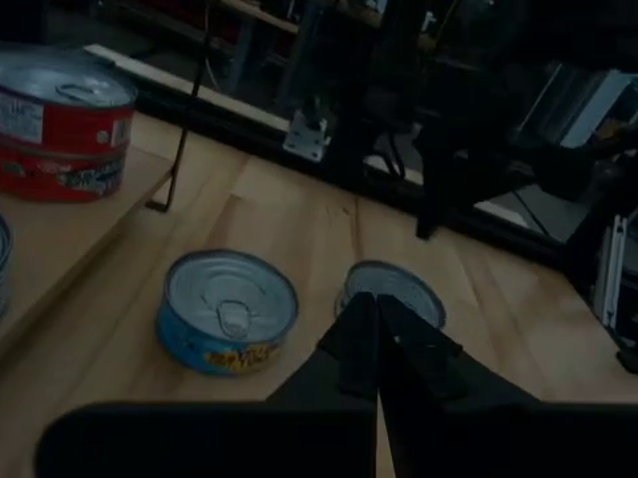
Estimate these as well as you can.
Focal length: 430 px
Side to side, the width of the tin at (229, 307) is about 76 millimeters.
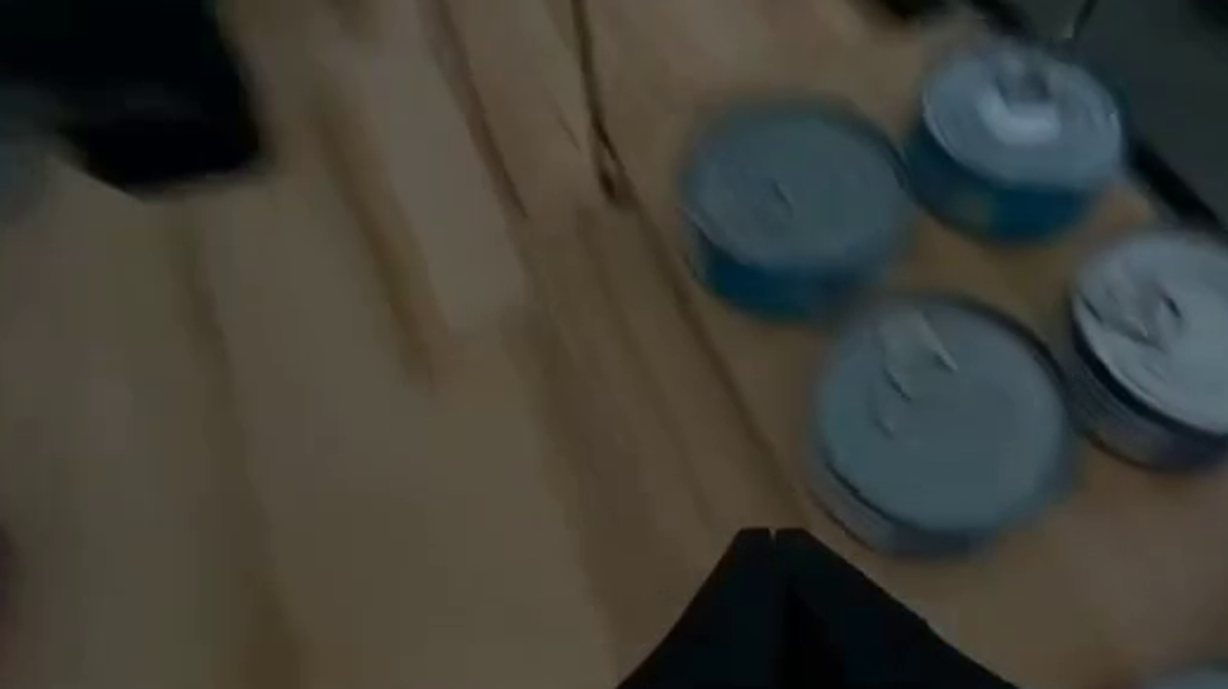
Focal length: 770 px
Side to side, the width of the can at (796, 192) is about 82 millimeters.
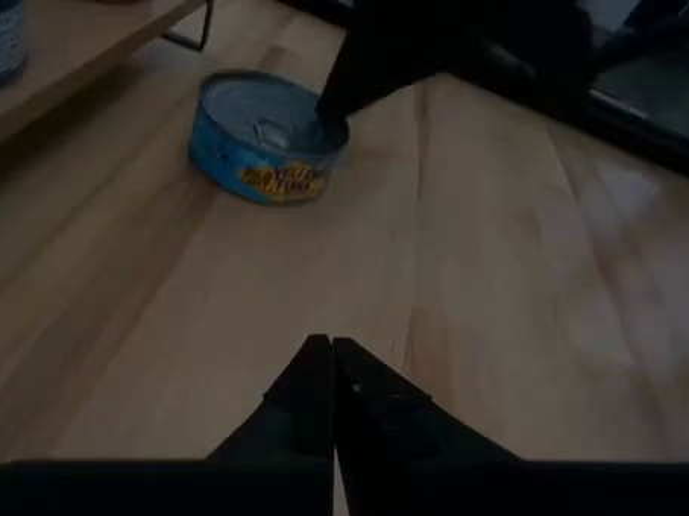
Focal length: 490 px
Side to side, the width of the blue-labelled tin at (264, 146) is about 76 millimeters.
